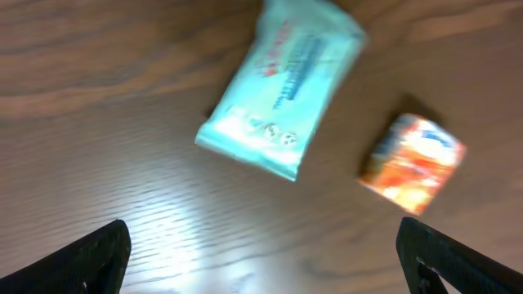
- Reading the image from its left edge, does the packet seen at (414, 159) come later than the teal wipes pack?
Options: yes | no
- yes
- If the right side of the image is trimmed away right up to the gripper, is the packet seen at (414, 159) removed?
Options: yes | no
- yes
